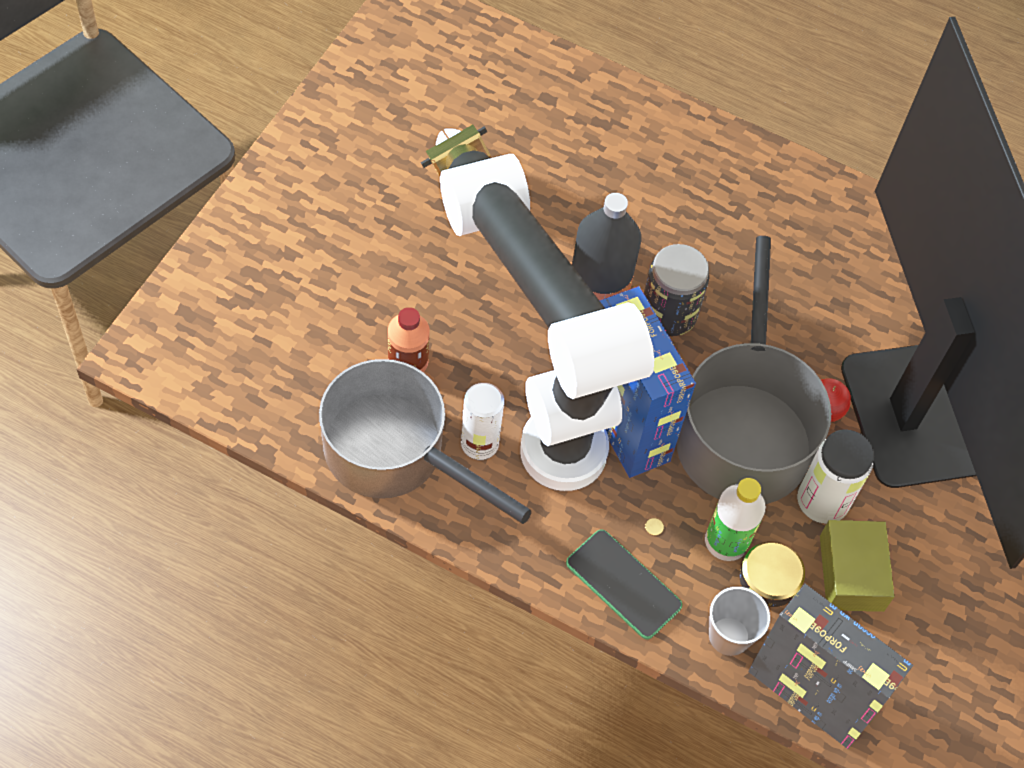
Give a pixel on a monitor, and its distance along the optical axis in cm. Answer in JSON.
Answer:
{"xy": [958, 298], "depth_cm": 217.6}

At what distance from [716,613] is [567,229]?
2.166 feet

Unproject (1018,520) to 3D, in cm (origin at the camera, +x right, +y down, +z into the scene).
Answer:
(64.2, 17.3, 210.0)

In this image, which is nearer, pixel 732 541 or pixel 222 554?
pixel 732 541

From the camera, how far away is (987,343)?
6.958 feet

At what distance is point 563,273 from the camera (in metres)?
2.098

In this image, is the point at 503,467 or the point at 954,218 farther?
the point at 503,467

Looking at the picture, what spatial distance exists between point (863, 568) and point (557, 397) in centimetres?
48.0

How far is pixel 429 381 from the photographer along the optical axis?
2.276 m

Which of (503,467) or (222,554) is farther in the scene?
(222,554)

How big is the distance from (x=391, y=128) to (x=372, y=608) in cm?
94.8

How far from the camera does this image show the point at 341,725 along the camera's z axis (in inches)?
116.66

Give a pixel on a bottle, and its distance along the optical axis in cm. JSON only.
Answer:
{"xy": [735, 520], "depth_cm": 217.3}

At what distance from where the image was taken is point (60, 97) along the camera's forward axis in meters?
3.036

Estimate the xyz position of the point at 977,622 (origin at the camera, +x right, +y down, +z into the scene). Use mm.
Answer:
(634, 325, 2255)

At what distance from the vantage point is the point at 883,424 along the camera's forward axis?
7.828ft

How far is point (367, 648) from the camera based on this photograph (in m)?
3.037

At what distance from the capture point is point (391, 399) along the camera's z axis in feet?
7.747

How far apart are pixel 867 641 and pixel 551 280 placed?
59.1 centimetres
